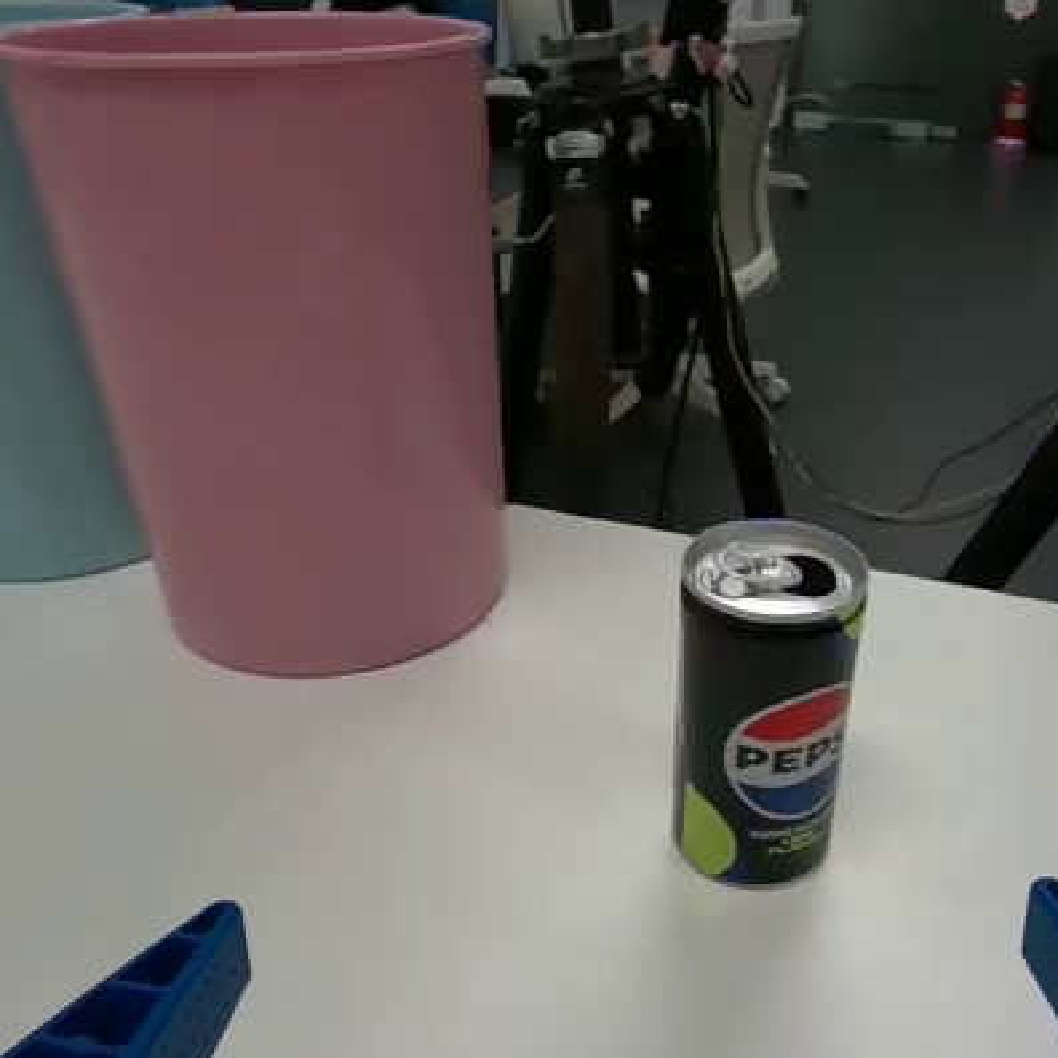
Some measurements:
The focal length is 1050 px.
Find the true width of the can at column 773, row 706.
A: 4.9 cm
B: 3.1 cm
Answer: A
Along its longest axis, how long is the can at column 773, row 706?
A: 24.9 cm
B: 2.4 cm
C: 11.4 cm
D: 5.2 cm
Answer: C
